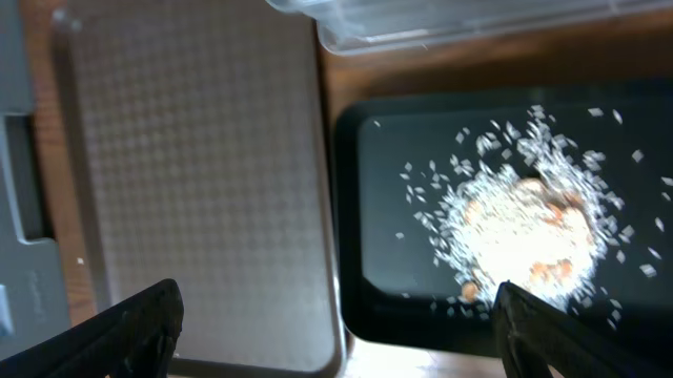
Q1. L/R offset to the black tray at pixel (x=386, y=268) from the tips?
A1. 4.5 cm to the right

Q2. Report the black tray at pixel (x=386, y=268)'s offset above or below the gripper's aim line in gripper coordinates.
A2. 11.5 cm down

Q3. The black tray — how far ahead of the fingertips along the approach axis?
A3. approximately 16.7 cm

